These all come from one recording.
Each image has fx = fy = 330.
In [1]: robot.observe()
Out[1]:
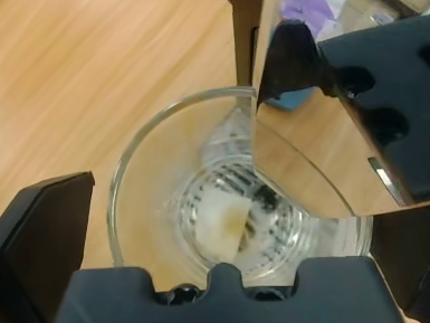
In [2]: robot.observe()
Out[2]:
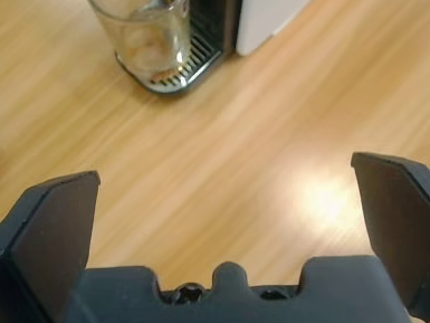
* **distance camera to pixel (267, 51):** 349 millimeters
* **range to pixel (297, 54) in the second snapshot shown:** 349 millimeters
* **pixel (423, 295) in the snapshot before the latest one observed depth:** 80 millimeters
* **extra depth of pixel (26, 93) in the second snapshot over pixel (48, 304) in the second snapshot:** 245 millimeters
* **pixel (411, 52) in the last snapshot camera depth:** 353 millimeters
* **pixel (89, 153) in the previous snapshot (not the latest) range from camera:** 208 millimeters
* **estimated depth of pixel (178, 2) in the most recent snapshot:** 237 millimeters
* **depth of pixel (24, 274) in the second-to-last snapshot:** 79 millimeters
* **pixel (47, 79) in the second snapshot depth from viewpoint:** 335 millimeters
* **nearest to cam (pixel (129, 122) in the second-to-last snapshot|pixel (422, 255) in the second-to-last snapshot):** pixel (422, 255) in the second-to-last snapshot
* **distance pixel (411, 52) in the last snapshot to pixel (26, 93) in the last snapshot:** 390 millimeters
